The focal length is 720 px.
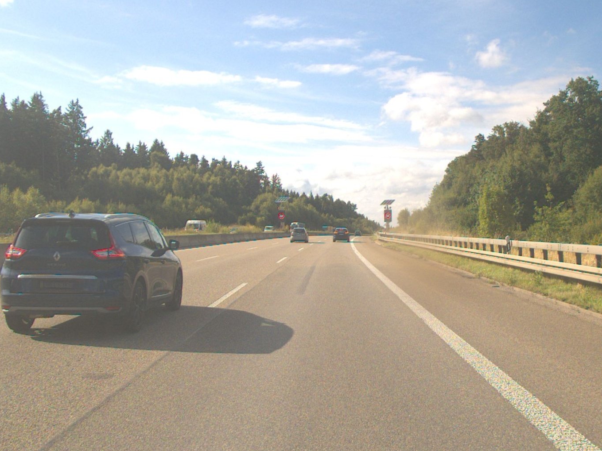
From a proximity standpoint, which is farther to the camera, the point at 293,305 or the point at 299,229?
the point at 299,229

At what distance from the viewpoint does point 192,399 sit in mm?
6435

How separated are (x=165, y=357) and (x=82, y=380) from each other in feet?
4.71

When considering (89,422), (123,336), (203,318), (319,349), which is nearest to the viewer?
(89,422)

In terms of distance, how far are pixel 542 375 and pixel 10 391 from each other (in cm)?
527

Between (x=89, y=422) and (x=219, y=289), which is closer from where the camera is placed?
(x=89, y=422)

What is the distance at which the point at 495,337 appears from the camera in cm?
999

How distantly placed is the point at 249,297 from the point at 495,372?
8.73 metres

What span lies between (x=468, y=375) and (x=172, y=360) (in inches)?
132

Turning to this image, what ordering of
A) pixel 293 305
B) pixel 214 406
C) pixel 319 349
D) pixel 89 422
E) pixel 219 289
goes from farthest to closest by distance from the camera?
pixel 219 289 > pixel 293 305 > pixel 319 349 > pixel 214 406 > pixel 89 422

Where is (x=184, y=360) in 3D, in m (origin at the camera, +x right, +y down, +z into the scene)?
(-1.34, 1.48, 8.33)

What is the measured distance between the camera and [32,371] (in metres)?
7.70

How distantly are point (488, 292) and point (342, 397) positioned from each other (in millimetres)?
11886

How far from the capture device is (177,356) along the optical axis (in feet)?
27.9

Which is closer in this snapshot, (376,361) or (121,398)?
(121,398)

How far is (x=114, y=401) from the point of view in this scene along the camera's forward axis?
635cm

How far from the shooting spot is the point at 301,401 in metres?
6.37

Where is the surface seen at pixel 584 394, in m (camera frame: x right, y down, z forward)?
(2.67, 1.52, 6.61)

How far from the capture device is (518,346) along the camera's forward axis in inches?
367

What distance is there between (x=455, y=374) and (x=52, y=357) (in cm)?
455

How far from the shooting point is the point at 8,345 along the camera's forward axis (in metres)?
9.23

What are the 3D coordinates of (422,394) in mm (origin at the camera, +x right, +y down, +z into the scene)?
(1135, 1508, 6626)

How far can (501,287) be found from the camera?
767 inches
